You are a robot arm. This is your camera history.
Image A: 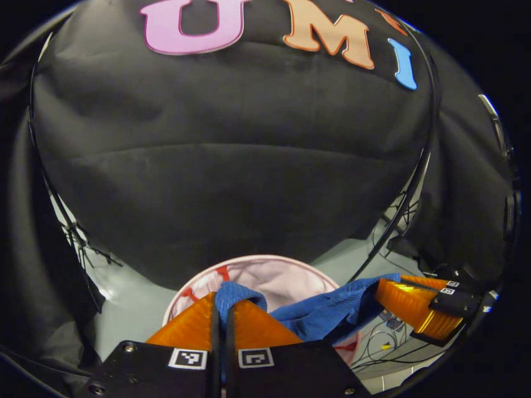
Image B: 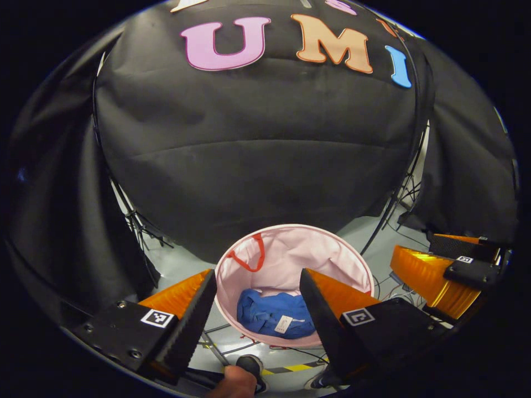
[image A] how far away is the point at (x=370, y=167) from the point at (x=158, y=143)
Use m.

0.655

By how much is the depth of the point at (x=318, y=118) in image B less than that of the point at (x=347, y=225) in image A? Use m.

0.257

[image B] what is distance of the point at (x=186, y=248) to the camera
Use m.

0.770

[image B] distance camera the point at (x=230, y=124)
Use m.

0.493

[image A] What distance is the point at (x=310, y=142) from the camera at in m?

0.534

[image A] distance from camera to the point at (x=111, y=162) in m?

0.394

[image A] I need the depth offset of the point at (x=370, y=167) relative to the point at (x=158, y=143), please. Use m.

0.196

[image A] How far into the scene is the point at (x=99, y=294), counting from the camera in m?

0.526

